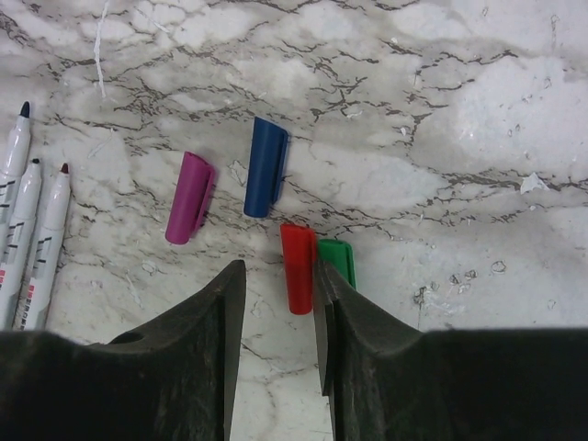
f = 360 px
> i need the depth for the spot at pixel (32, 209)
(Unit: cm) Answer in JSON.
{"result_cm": 17.9}
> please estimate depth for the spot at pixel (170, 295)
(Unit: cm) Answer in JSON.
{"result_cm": 18.3}
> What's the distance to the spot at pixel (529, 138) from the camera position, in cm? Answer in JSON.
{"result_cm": 14.2}
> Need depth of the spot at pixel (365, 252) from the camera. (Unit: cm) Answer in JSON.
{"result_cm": 16.3}
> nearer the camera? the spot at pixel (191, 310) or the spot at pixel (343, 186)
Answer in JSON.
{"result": "spot at pixel (191, 310)"}
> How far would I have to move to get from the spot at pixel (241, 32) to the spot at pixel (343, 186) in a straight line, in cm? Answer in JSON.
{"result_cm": 7.7}
